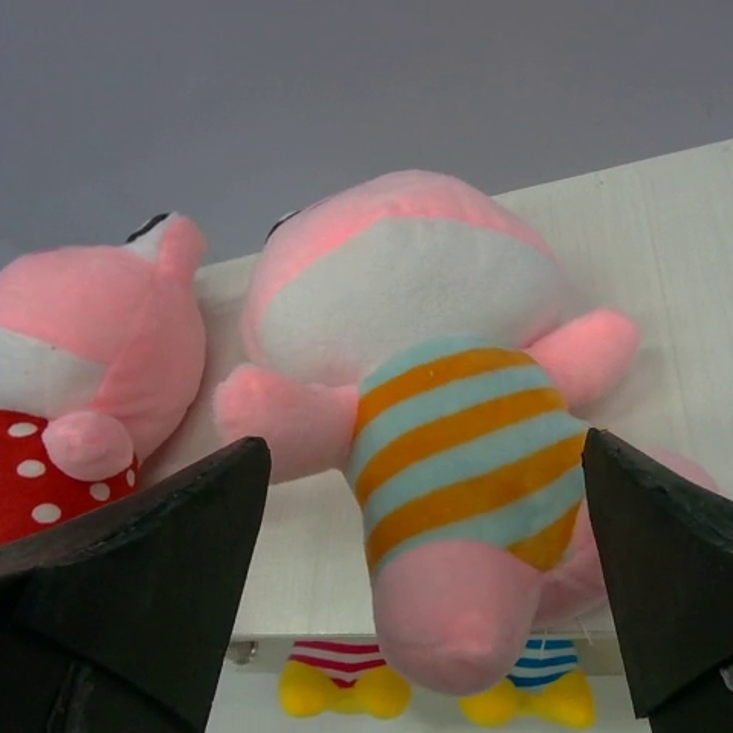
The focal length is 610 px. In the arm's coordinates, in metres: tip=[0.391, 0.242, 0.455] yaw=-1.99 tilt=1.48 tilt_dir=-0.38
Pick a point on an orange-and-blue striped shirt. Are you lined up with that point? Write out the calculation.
Orange-and-blue striped shirt: at (468, 443)
Spot straight below the gripper: (436, 461)
Gap right in the image ≈ 0.007 m
Gap up in the image ≈ 0.005 m
Image right, in the arm's axes = (cos(yaw), sin(yaw)) = (cos(-1.99), sin(-1.99)) = (-0.407, -0.913)
Image up, in the arm's axes = (-sin(yaw), cos(yaw)) = (0.913, -0.407)
Move = gap right · image right + gap up · image up = 0.007 · (-0.407, -0.913) + 0.005 · (0.913, -0.407) = (0.002, -0.008) m
New position = tip + move = (0.391, 0.242) + (0.002, -0.008) = (0.393, 0.234) m
Distance to move = √(0.002² + (-0.008)²) = 0.008 m
Lined up (within 0.02 m)? 0.008 < 0.02, so yes
